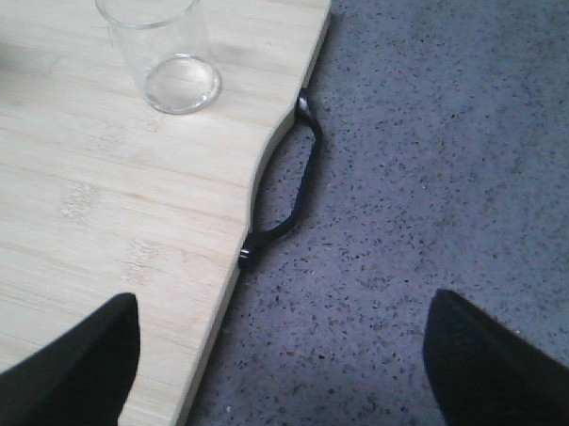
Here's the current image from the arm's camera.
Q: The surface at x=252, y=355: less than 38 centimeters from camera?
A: Yes
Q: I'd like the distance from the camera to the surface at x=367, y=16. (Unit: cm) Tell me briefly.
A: The distance between the lens and the surface at x=367, y=16 is 31.5 centimeters.
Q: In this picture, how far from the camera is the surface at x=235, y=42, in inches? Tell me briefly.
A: In this image, the depth of the surface at x=235, y=42 is roughly 11.0 inches.
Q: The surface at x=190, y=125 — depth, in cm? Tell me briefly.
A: Along the camera's viewing axis, the surface at x=190, y=125 is 24.9 centimeters out.
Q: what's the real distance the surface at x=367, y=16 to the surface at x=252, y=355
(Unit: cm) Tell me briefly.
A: The surface at x=252, y=355 lies at a distance from the surface at x=367, y=16 of about 23.8 centimeters.
